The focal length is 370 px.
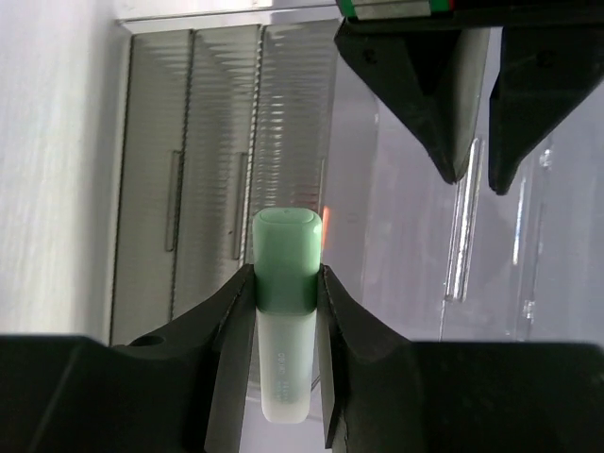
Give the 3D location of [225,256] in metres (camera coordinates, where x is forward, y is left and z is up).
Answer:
(0.247, 0.051, -0.016)

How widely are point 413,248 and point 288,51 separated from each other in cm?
24.0

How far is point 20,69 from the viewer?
0.651ft

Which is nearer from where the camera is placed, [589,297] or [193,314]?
[193,314]

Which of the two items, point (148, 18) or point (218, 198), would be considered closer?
point (218, 198)

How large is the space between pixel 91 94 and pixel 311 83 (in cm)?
14.7

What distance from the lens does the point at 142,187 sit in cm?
26.7

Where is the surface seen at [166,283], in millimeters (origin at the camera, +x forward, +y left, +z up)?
(260, 96, -36)

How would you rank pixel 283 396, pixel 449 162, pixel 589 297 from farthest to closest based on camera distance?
pixel 589 297 > pixel 283 396 > pixel 449 162

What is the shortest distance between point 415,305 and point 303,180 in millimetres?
229

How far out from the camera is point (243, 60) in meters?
0.24

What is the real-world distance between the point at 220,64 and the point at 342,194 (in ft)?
0.62

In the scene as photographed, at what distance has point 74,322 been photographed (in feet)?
0.81

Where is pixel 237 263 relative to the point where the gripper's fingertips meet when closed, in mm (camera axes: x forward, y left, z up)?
(95, 37, -4)

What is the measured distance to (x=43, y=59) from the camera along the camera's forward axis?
0.21 m

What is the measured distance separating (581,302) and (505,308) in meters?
0.08

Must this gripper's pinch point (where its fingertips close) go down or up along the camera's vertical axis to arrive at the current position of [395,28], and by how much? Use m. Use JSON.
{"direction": "up", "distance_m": 0.069}

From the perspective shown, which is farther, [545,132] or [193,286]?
[193,286]

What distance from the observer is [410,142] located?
1.285ft

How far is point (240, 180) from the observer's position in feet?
0.80

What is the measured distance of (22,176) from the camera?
8.06 inches

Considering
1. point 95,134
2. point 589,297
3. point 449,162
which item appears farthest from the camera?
point 589,297

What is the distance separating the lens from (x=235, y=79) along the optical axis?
0.25m

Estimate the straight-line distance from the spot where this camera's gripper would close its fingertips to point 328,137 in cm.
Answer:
11.3

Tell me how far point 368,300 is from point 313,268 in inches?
11.02

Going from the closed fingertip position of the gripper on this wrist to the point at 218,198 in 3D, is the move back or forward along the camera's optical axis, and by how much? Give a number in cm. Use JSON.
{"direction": "forward", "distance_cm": 9.9}

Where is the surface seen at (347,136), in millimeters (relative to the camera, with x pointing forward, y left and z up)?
(394, -48, 102)
